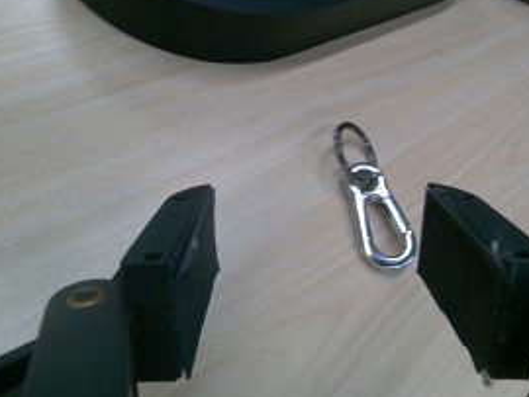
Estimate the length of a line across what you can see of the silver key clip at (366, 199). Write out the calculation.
Real size ≈ 6.5 cm
Opposite edges: (335, 133), (400, 269)
Size in the image = √((400 - 335)² + (269 - 133)²) = 151 px
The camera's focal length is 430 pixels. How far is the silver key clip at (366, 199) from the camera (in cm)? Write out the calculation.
Depth = focal length × real size / size in the image = 430 × 6.5 / 151 = 18.5 cm
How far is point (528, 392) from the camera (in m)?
0.165
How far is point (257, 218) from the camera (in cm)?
16.6
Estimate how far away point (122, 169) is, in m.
0.156
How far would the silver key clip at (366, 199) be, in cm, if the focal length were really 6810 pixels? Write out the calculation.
Depth = focal length × real size / size in the image = 6810 × 6.5 / 151 = 293.1 cm
